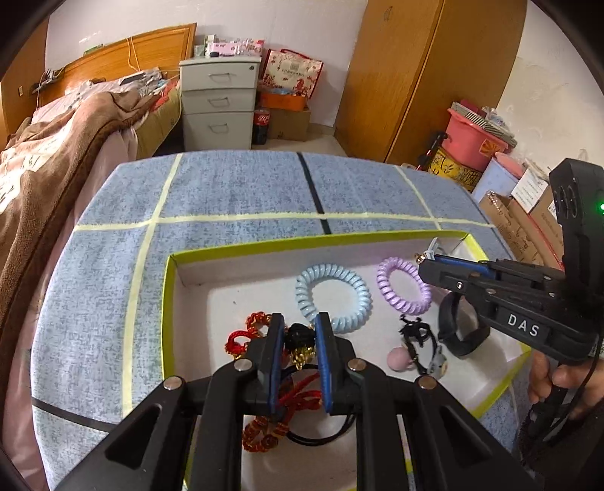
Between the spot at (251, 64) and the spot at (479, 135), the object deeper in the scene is the spot at (251, 64).
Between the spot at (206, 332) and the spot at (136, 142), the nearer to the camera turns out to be the spot at (206, 332).
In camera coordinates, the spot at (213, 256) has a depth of fourteen centimetres.
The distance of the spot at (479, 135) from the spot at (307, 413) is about one hundred ten centimetres.
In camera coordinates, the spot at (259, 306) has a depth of fifteen centimetres.
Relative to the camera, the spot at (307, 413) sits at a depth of eleven centimetres.
